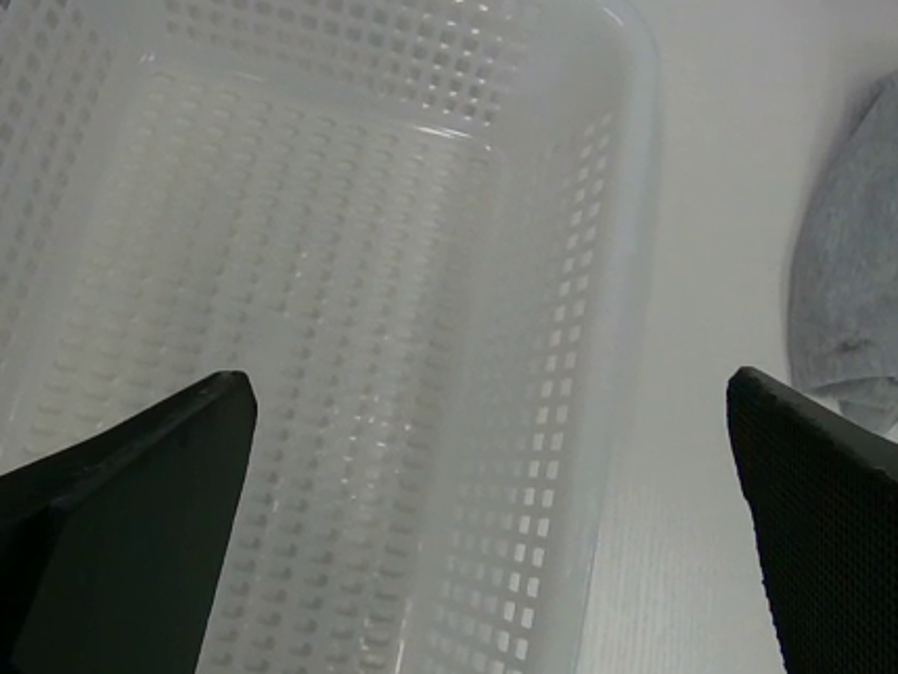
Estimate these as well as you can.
lens-to-white basket at (624, 158) distance: 322 millimetres.
the white basket at (624, 158) lateral side vs the fingertips: Right.
